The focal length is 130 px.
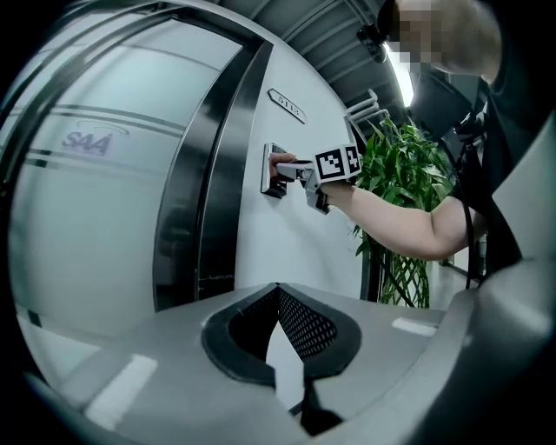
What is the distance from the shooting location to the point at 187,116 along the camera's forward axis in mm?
300

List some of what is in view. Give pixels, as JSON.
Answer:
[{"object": "green plant", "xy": [404, 175]}]

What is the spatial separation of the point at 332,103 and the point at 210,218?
5.668ft

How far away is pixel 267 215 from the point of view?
1.315ft

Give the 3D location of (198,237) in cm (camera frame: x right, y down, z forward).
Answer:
(-17.0, 3.5, 25.4)

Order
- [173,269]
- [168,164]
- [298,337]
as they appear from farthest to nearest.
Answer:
[168,164] → [173,269] → [298,337]

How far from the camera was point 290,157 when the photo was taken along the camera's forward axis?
12.62 inches

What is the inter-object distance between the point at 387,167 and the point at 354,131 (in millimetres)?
1238

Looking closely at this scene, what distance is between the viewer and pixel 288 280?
42.2 cm

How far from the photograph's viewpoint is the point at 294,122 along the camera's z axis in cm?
55.8

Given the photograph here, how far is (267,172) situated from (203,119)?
0.267 meters

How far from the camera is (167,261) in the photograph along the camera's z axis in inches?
9.22

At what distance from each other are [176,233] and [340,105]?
90.57 inches

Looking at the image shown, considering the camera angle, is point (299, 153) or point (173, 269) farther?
point (299, 153)

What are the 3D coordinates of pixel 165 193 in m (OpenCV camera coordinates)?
(-0.268, -0.067, 0.252)

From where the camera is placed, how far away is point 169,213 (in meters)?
0.253

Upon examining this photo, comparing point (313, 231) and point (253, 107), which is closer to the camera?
point (253, 107)

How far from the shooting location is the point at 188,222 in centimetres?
27.5
